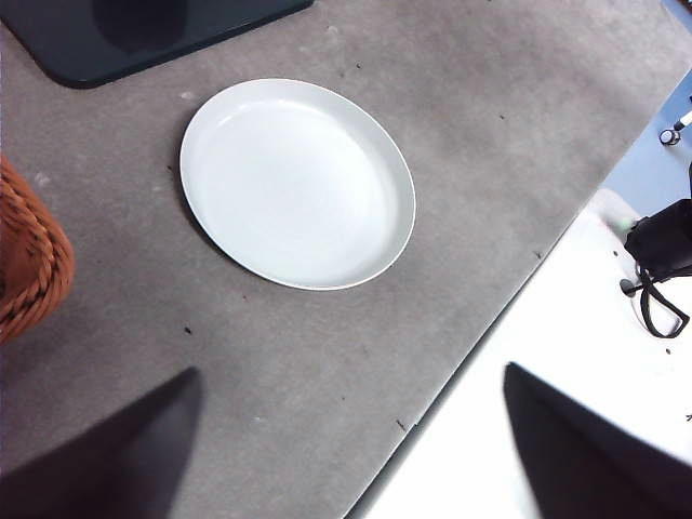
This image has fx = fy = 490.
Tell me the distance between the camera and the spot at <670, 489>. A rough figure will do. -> approximately 7 cm
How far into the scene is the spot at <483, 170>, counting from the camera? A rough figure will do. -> approximately 49 cm
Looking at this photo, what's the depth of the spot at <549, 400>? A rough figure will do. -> approximately 10 cm
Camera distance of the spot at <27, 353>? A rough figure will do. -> approximately 28 cm
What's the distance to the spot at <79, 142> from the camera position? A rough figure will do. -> approximately 34 cm
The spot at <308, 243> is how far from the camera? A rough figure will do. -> approximately 37 cm
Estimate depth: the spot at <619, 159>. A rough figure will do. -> approximately 58 cm
